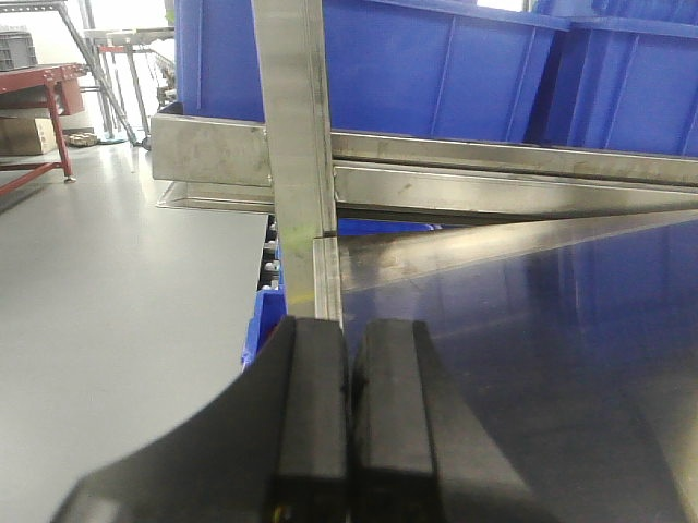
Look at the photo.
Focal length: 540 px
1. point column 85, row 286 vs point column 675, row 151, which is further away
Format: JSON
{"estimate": "point column 85, row 286"}
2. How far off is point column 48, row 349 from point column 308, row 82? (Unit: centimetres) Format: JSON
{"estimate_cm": 147.7}
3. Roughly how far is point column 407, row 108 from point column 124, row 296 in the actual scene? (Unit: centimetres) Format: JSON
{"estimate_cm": 155.5}
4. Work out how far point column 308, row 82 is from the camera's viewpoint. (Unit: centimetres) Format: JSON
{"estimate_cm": 49.5}
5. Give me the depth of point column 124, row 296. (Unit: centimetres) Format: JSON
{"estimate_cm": 191.2}
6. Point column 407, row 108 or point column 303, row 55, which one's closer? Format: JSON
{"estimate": "point column 303, row 55"}
